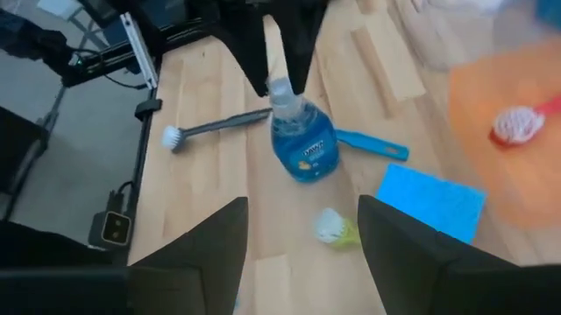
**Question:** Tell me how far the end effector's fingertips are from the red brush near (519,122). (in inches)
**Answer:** Close to 12.6 inches.

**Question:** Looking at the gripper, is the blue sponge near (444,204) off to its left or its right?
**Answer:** Right, judging by the image.

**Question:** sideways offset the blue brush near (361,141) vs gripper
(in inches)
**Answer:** Probably 3.9 inches right.

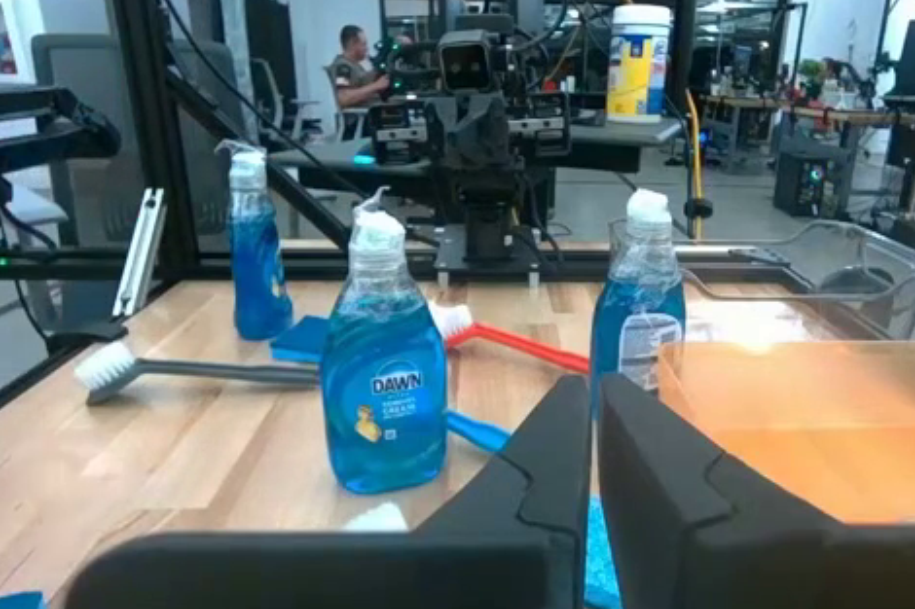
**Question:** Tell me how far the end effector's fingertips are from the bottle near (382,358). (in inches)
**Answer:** Close to 10.2 inches.

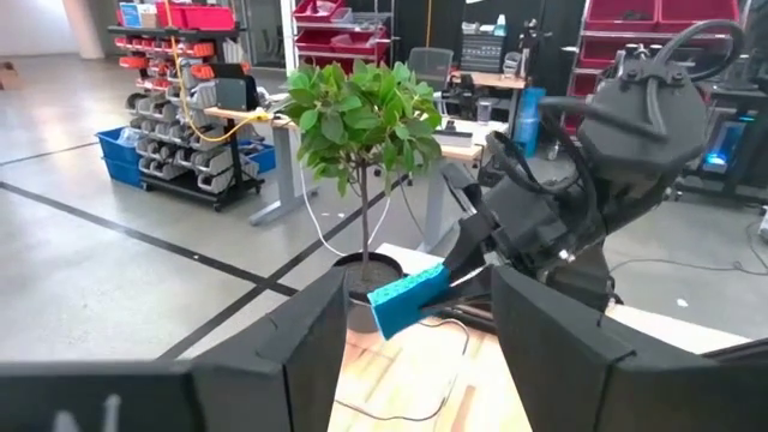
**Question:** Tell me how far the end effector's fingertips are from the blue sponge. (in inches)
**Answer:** Close to 7.9 inches.

